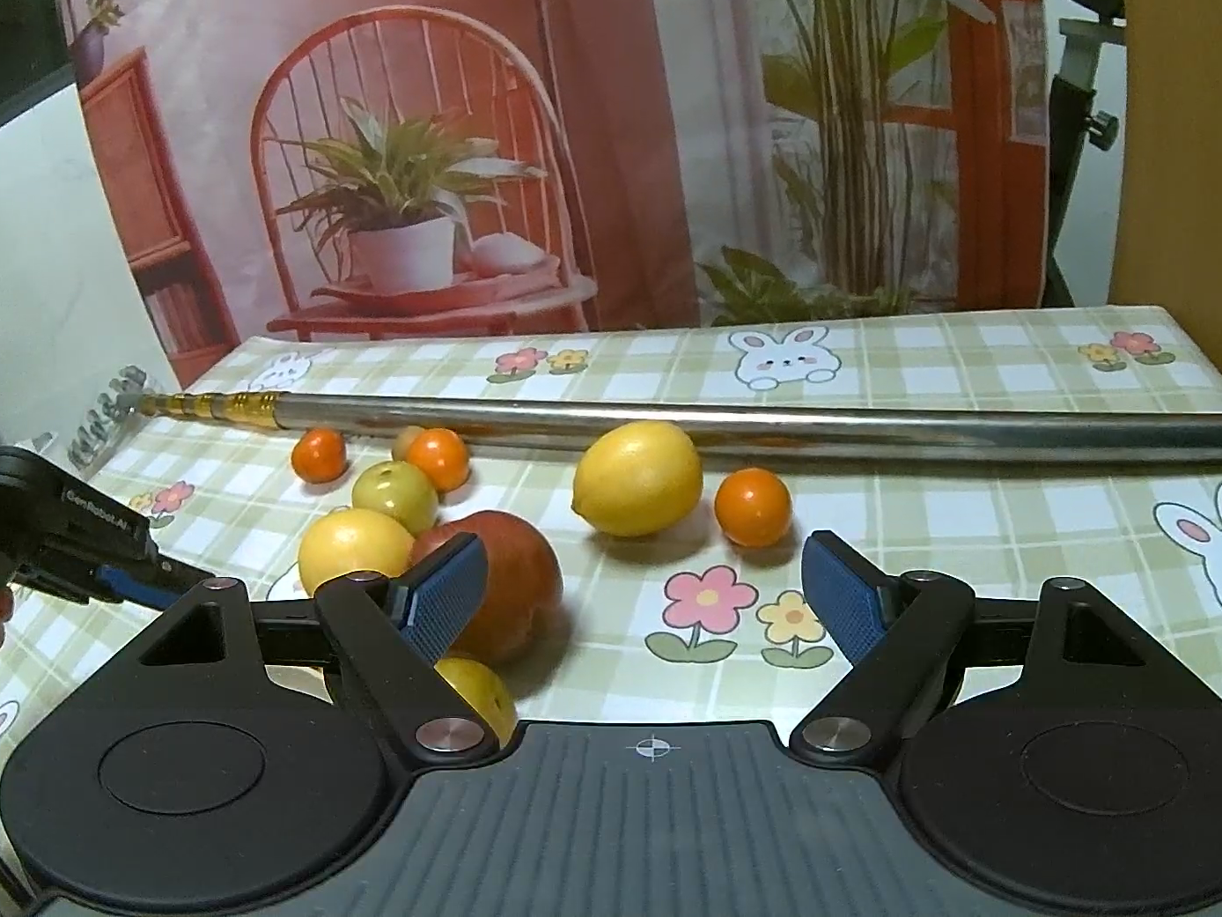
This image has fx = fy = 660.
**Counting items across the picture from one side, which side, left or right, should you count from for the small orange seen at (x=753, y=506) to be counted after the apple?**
Left

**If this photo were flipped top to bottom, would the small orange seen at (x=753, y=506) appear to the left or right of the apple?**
Right

